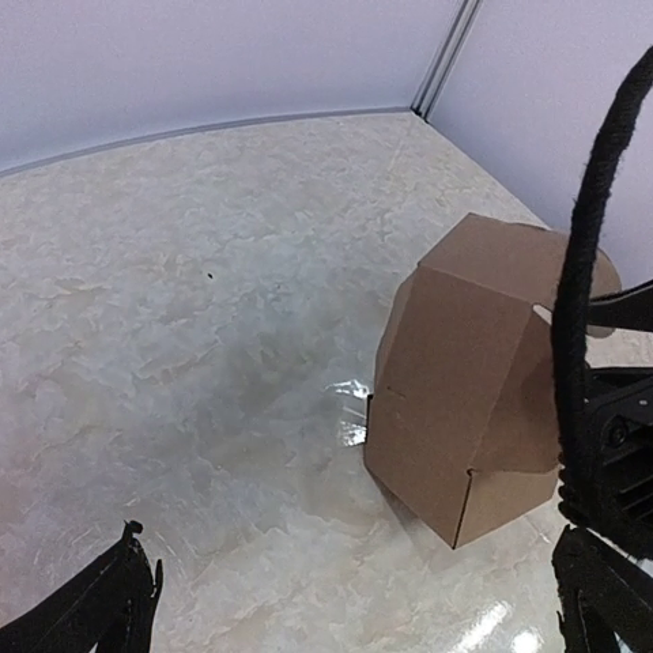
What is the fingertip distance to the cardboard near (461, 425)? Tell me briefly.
The fingertips are 18.3 cm from the cardboard.

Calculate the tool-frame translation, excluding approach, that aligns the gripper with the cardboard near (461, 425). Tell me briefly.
It's 6.5 cm right and 8.0 cm down.

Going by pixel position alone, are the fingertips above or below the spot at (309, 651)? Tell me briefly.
In the camera image, the fingertips are above the spot at (309, 651).

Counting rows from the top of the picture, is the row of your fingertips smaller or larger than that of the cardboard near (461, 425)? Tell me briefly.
The row number is larger for the fingertips.

